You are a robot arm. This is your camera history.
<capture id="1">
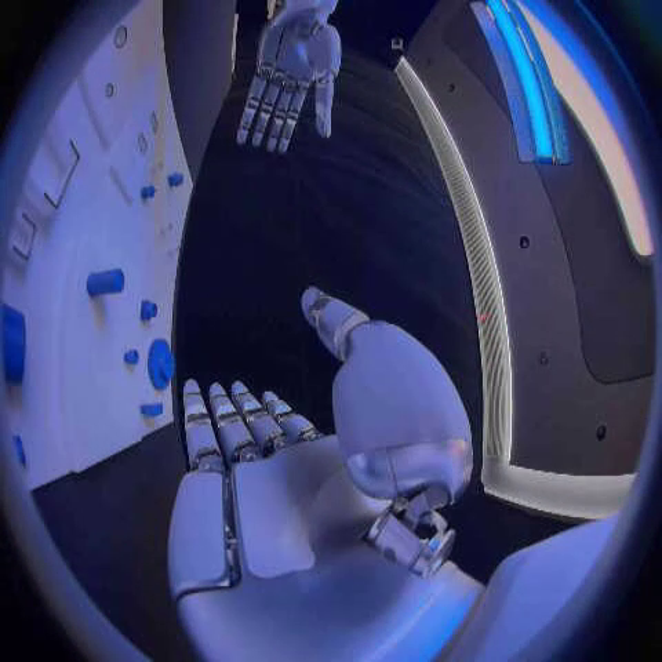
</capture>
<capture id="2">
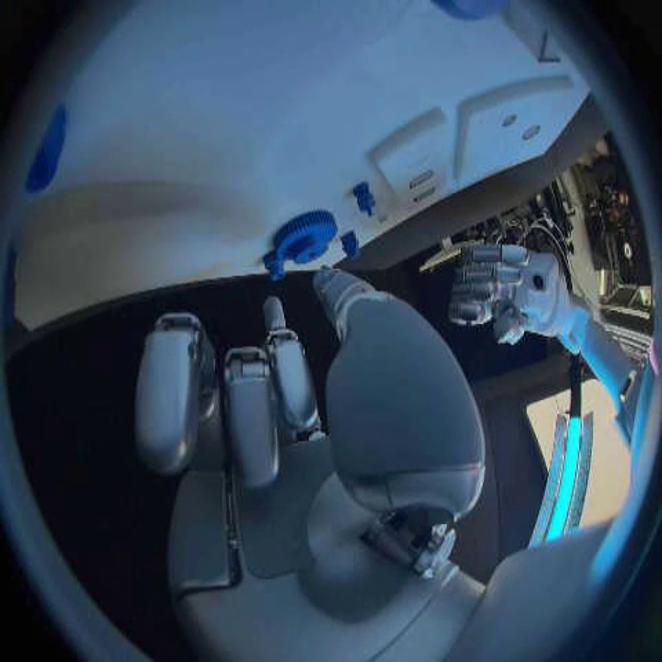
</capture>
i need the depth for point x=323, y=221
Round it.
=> 5 in.
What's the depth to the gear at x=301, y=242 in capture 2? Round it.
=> 6 in.
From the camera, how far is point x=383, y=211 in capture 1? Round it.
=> 31 in.
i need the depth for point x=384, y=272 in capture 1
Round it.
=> 29 in.
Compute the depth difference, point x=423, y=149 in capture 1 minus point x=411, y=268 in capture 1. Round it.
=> 9 in.
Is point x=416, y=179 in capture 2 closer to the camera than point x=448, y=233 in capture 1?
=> Yes.
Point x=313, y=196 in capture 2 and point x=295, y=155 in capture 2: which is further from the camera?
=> Point x=313, y=196 in capture 2.
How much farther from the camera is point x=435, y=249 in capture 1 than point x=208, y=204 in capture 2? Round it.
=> 31 in.
